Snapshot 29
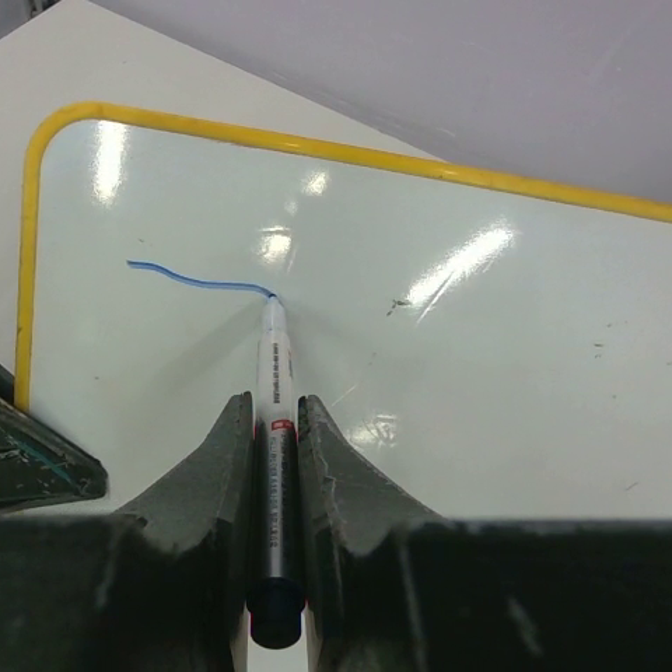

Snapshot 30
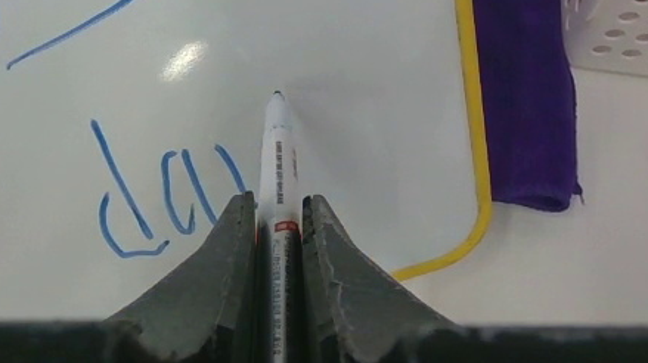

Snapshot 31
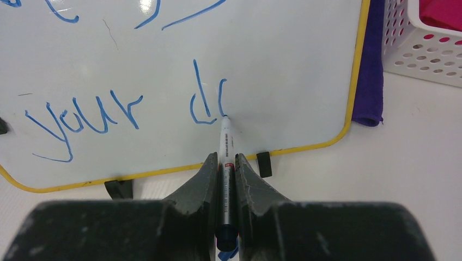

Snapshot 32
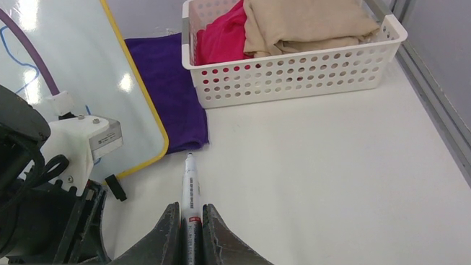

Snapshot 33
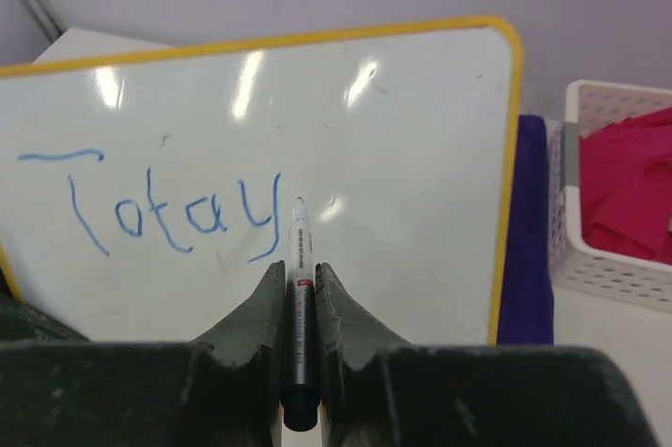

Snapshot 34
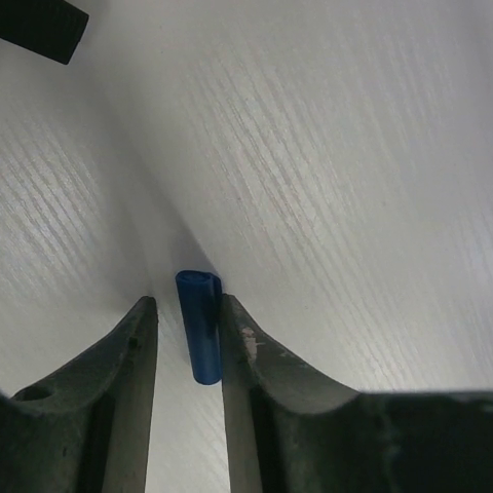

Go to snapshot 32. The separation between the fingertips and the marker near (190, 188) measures 0.8 in.
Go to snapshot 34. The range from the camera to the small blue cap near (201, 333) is 5.9 in.
